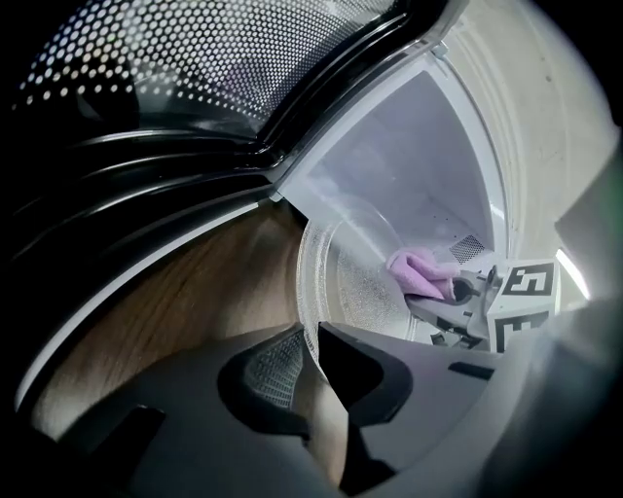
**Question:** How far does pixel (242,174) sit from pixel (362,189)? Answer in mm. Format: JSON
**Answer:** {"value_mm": 386}

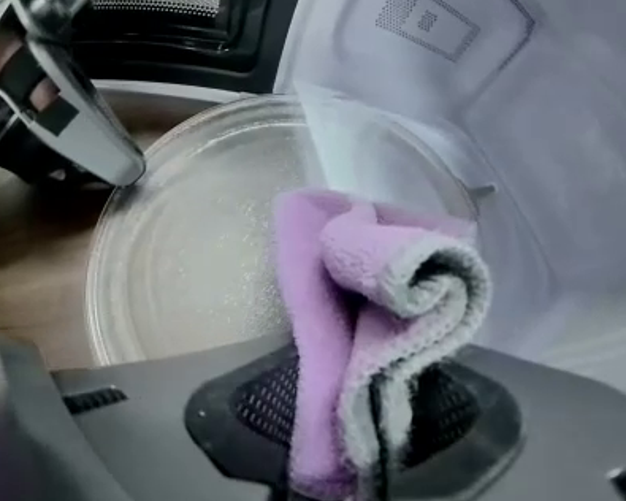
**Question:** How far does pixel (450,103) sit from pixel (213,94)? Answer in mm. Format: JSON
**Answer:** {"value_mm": 297}

